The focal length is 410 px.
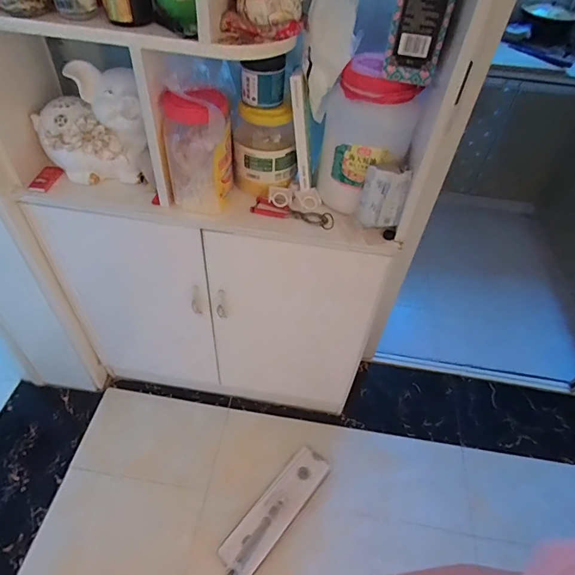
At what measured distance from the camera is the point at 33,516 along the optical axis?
1144 mm

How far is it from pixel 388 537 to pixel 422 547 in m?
0.097

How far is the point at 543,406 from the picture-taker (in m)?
1.494

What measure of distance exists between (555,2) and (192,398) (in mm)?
2518

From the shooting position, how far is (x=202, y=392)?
4.756 feet

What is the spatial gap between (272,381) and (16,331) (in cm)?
77.3

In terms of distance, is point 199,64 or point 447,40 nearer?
point 447,40

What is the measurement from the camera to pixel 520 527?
3.986ft

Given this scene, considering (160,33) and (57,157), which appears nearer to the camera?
(160,33)

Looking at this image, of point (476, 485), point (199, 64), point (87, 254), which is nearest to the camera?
point (199, 64)

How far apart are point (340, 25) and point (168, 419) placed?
3.800 ft

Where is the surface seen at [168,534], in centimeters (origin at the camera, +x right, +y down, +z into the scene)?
(-33.8, 70.4, 117.4)

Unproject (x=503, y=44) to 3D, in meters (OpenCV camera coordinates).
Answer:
(0.986, -1.109, 1.880)

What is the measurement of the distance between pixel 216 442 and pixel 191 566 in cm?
33.0

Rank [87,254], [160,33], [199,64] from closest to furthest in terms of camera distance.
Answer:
1. [160,33]
2. [199,64]
3. [87,254]

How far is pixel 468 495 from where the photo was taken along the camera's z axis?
1.267 m

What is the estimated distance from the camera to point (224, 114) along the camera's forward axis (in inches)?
29.74

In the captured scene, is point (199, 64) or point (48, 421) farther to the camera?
point (48, 421)

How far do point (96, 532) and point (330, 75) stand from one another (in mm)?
1272

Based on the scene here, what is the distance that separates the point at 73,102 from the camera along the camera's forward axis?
0.833 m

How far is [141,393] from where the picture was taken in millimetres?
1368

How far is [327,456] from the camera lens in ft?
4.318

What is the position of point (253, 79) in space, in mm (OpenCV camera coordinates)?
(-62, -382, 757)
